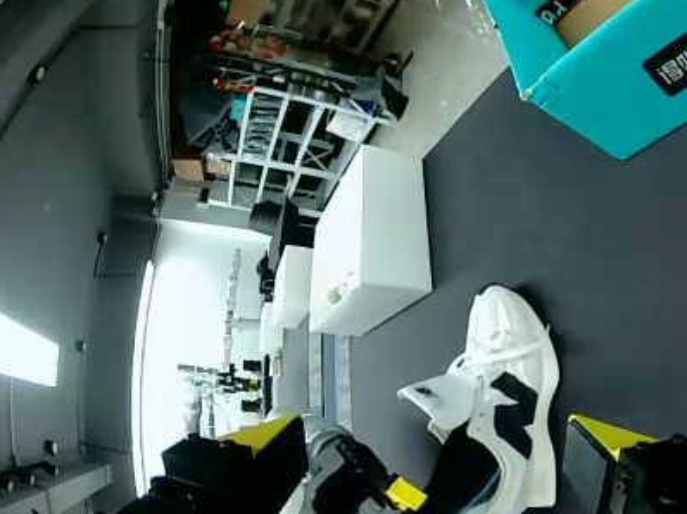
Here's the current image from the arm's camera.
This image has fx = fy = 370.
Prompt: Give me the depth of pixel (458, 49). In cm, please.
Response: 239.5 cm from the camera.

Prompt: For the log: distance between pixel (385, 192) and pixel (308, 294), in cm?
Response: Close to 106.7 cm.

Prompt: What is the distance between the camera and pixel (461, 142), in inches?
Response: Approximately 24.4 in.

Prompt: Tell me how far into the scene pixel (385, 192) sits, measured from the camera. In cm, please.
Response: It's about 68.4 cm away.

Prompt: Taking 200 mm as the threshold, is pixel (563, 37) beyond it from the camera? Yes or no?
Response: yes

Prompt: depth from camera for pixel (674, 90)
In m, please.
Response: About 0.189 m.

